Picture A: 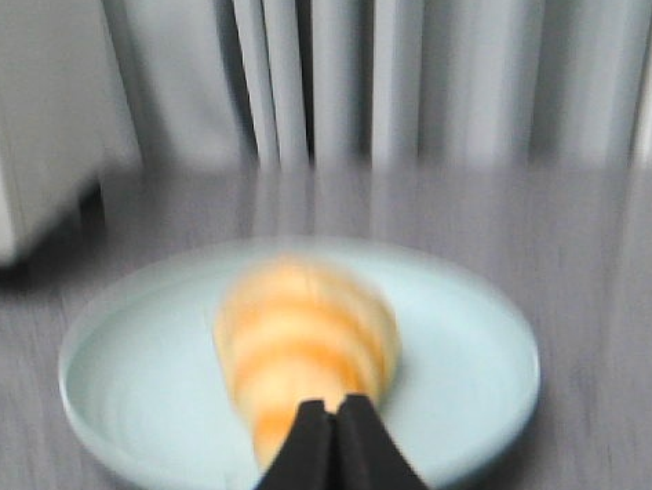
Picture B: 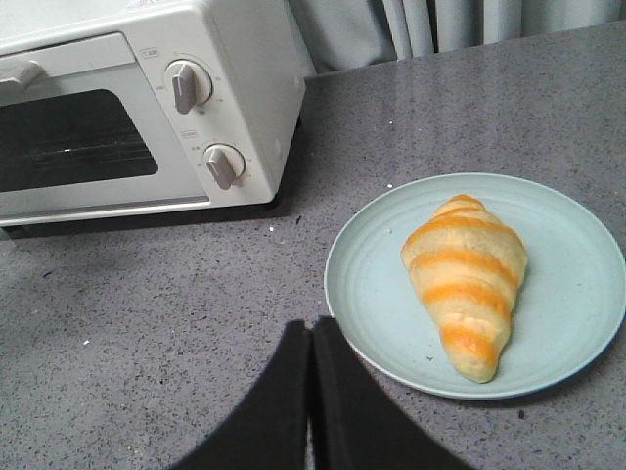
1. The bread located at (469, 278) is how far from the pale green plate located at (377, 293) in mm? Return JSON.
{"value_mm": 79}
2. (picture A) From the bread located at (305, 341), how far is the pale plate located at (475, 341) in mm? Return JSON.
{"value_mm": 100}
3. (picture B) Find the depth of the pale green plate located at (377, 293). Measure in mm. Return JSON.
{"value_mm": 366}
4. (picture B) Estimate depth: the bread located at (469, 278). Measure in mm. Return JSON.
{"value_mm": 308}
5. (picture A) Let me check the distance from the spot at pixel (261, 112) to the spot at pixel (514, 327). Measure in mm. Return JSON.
{"value_mm": 423}
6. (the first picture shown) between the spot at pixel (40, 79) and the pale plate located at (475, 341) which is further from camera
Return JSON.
{"value": "spot at pixel (40, 79)"}
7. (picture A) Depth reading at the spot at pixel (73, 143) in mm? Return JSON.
{"value_mm": 453}
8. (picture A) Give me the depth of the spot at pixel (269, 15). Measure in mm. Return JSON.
{"value_mm": 630}
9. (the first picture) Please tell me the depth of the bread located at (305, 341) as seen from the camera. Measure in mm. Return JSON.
{"value_mm": 262}
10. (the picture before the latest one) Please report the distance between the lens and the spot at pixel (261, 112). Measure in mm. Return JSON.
{"value_mm": 662}
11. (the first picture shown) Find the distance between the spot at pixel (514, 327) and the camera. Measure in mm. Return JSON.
{"value_mm": 302}
